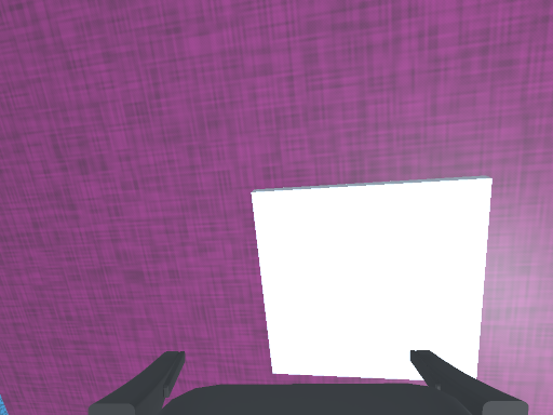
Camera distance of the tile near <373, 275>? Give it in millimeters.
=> Somewhere near 160 mm.
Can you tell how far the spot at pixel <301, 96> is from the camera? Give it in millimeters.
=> The depth is 149 mm.
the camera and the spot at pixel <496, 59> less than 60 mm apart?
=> no
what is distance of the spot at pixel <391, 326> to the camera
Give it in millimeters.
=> Depth: 167 mm.
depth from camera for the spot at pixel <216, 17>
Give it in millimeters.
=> Approximately 146 mm.
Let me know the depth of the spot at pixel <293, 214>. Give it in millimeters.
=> About 159 mm.
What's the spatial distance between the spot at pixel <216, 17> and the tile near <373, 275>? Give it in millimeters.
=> Looks like 140 mm.
